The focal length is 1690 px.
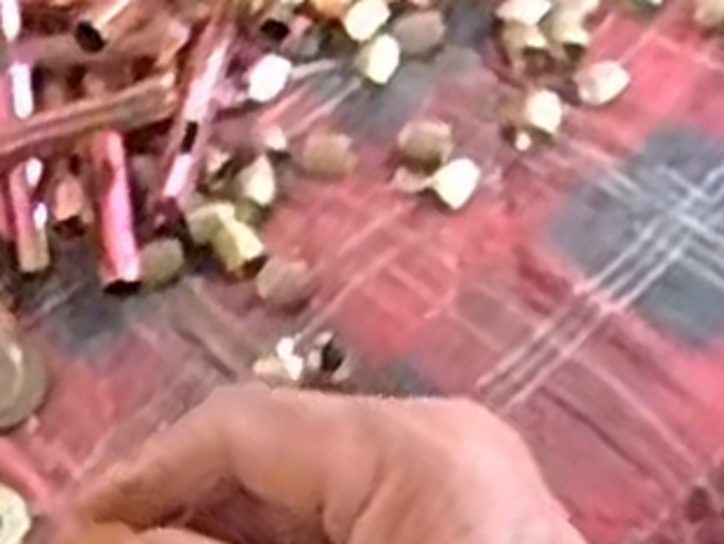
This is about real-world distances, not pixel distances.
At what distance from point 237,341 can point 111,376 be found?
0.036 meters

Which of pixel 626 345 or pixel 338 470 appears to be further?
pixel 626 345

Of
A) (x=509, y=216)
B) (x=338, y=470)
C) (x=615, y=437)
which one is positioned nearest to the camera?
(x=338, y=470)

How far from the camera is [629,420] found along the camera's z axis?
17.00 inches

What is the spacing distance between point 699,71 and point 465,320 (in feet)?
0.350

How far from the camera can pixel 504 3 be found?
1.672 feet

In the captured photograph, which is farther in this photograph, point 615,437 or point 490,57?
point 490,57

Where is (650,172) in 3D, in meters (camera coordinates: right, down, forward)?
(0.079, -0.028, 0.476)

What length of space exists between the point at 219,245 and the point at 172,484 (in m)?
0.143

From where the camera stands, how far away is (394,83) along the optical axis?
503mm

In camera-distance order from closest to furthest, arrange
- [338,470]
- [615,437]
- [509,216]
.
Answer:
[338,470]
[615,437]
[509,216]

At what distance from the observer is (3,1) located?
1.533 feet

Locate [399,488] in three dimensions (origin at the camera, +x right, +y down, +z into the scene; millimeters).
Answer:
(7, 39, 310)

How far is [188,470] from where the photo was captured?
0.333m

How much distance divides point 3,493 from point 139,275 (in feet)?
0.226

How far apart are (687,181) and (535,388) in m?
0.078

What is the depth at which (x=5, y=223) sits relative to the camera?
18.66 inches

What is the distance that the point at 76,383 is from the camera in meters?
0.454

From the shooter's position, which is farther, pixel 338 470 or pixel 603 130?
pixel 603 130

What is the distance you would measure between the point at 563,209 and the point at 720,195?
0.042 meters

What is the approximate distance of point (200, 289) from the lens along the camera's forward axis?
465 mm

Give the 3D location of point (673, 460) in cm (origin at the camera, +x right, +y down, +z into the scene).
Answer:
(7.7, 4.7, 42.9)

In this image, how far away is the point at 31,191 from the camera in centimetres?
47.1
